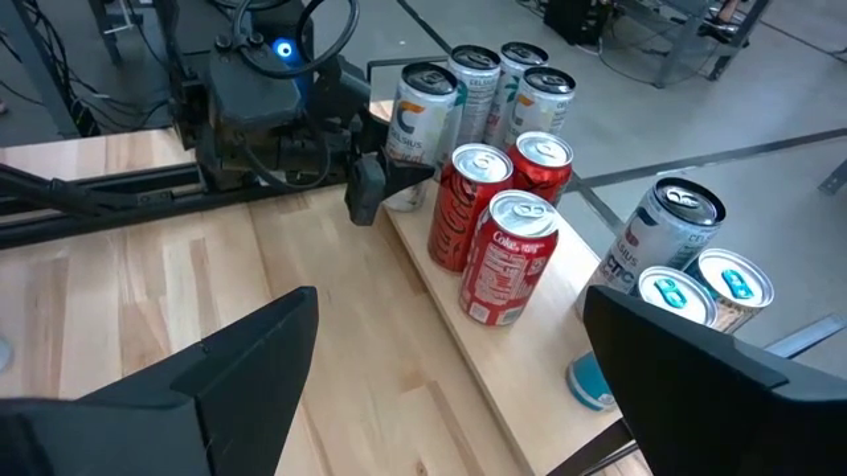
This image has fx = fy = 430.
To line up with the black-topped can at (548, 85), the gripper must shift right.
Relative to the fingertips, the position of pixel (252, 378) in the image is lower.
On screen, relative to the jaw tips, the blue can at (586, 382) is lower.
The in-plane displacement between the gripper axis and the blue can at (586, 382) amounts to 12.5 centimetres to the right and 18.1 centimetres down.
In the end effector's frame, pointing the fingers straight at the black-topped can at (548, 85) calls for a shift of 11.7 centimetres to the right and 4.4 centimetres up.
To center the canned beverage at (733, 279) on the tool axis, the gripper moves 21.1 centimetres to the right and 8.0 centimetres down.
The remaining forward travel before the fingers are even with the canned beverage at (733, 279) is 17.6 centimetres.
